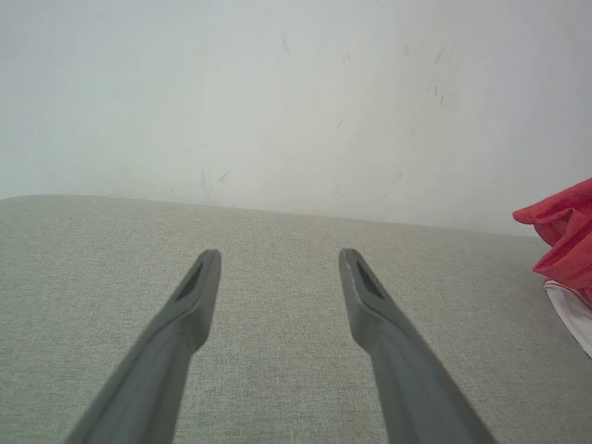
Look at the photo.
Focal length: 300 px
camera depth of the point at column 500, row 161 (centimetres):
63.8
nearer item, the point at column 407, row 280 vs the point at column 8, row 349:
point at column 8, row 349
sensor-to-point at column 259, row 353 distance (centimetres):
22.3
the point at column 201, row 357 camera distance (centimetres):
21.3
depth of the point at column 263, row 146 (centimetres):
55.2
